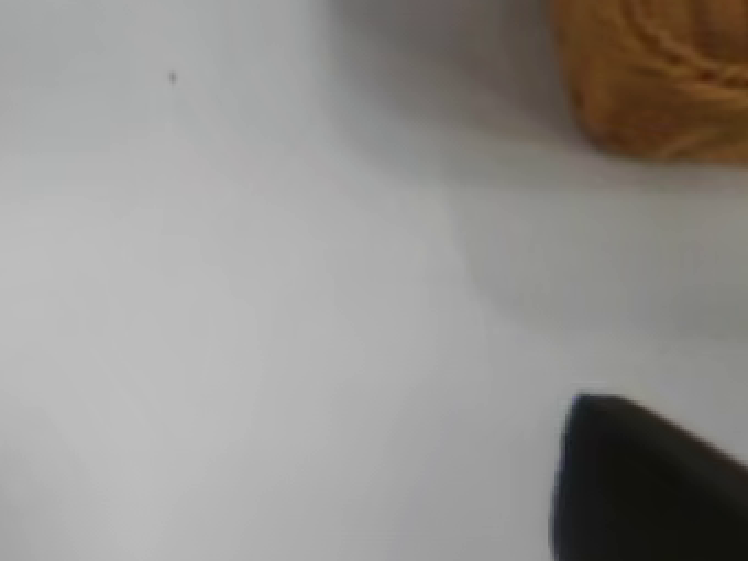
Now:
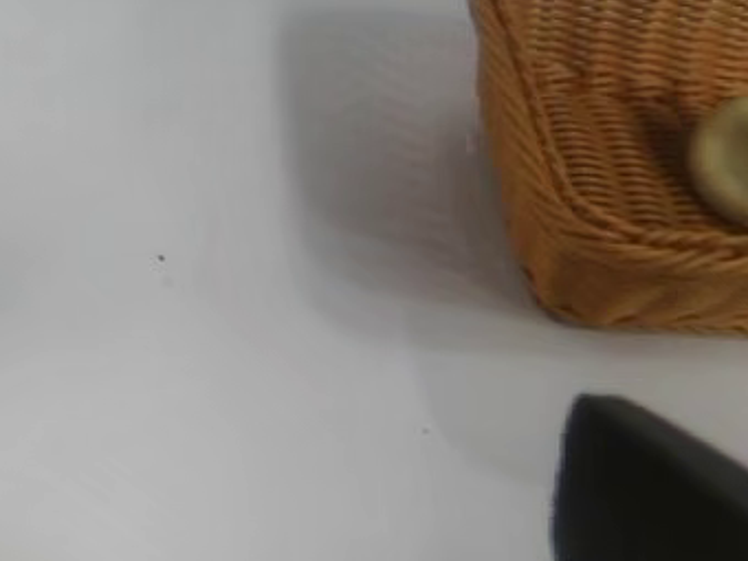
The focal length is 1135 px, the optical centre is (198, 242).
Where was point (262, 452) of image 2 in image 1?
[281, 293]
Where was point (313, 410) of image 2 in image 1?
[336, 247]
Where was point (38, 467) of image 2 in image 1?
[44, 308]
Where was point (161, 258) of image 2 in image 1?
[175, 76]
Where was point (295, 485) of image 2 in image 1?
[315, 328]
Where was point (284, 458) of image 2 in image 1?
[304, 300]
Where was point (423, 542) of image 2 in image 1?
[447, 389]
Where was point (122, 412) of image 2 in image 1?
[132, 249]
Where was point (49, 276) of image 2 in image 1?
[53, 96]
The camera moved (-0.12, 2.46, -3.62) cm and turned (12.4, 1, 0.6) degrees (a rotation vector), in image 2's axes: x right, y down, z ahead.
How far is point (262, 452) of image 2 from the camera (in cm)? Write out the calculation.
In image 1: (281, 293)
Lens distortion: small
Corrected for the turn = (281, 293) rotated by (-12.4, -1, -0.6) degrees = (265, 545)
Parallax in y = 545 - 452 = 93 px
Pixels from centre = 545 - 242 = 303 px
Depth = (focal length · move down - pixels from centre · move ahead) / parallax = (1135 · 2.46 - 303 · (-3.62)) / 93 = (2792.1 - (-1096.86)) / 93 = 3888.96 / 93 = 41.8 cm
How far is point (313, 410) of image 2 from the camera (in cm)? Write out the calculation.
In image 1: (336, 247)
Lens distortion: small
Corrected for the turn = (336, 247) rotated by (-12.4, -1, -0.6) degrees = (320, 495)
Parallax in y = 495 - 410 = 85 px
Pixels from centre = 495 - 242 = 253 px
Depth = (focal length · move down - pixels from centre · move ahead) / parallax = (1135 · 2.46 - 253 · (-3.62)) / 85 = (2792.1 - (-915.86)) / 85 = 3707.96 / 85 = 43.6 cm
